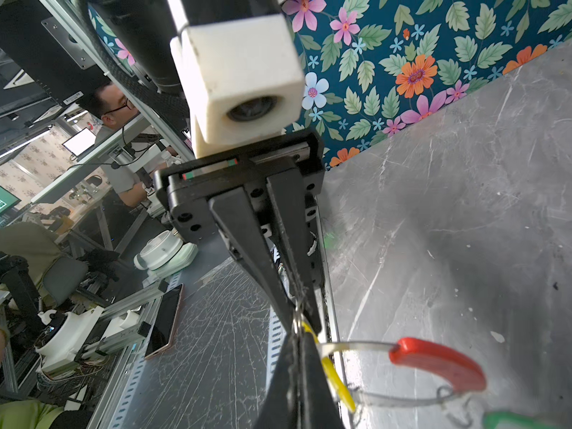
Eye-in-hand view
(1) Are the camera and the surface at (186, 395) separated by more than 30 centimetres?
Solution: Yes.
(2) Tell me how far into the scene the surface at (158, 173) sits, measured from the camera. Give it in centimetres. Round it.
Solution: 14 centimetres.
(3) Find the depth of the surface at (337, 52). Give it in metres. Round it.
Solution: 0.58 metres.
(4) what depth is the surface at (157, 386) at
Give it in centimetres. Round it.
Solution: 51 centimetres.
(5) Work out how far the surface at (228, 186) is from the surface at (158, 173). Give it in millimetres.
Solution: 40 millimetres.
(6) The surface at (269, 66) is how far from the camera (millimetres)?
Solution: 72 millimetres.
